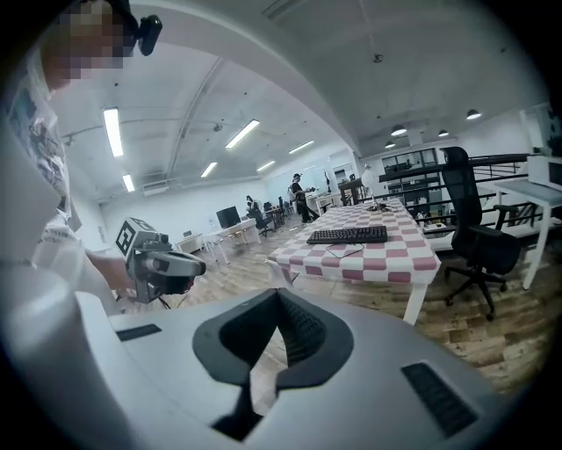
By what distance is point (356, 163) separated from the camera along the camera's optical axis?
5217 millimetres

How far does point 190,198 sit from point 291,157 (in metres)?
5.154

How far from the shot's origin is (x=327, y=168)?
569.4 centimetres

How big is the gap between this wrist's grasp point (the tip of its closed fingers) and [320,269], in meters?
0.552

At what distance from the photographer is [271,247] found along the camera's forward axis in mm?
3355

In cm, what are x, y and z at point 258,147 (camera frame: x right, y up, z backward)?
(-100.5, 342.4, -553.0)

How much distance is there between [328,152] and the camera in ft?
18.238

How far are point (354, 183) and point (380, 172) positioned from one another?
7383 mm

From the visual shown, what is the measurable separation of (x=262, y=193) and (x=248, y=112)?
454.2 cm

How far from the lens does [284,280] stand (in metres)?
0.842

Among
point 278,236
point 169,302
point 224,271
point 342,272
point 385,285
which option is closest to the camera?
point 342,272

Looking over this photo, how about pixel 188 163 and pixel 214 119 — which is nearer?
pixel 214 119

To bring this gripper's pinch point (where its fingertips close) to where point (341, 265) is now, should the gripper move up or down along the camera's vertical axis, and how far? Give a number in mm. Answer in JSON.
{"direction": "down", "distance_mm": 129}

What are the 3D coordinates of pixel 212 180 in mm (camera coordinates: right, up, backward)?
(-3214, 2001, -5773)

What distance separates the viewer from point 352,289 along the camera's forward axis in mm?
1248

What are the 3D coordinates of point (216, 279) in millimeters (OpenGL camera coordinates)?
(-1290, -1127, -2411)

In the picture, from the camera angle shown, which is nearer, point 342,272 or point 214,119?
point 342,272

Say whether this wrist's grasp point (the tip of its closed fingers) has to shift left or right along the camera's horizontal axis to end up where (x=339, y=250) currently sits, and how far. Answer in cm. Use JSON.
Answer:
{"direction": "right", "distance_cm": 29.4}

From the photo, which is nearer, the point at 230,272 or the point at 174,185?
the point at 230,272

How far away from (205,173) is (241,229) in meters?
3.000

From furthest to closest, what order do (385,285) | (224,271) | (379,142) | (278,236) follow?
(379,142) > (278,236) > (224,271) > (385,285)

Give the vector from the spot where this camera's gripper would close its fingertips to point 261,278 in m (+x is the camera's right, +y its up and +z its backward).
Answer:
(-0.308, -0.837, -1.936)

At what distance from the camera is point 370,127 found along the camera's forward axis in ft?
13.563

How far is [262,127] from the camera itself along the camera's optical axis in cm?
409.9

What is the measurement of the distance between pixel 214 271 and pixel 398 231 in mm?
3300

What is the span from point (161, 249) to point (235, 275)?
2.416 m

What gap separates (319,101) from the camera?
1.387 meters
